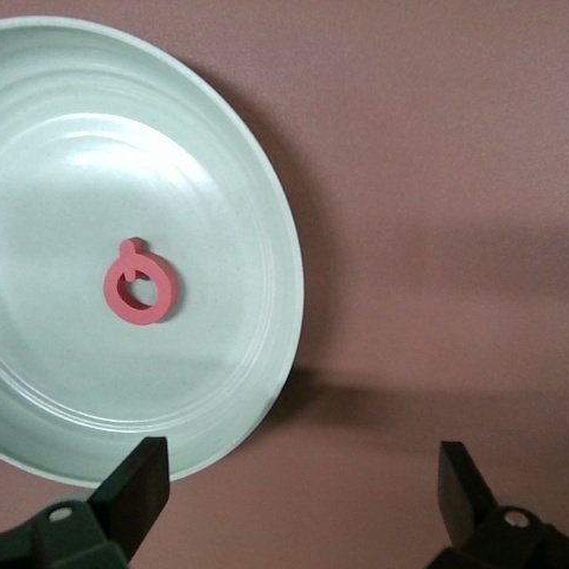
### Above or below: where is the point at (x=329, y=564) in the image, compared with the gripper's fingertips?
below

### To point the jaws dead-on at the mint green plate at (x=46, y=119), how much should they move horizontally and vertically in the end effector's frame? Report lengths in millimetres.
left 114 millimetres and up 133 millimetres

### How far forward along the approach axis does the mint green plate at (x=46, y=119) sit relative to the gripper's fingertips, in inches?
1.7 inches

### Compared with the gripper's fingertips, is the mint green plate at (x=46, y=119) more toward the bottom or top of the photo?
top

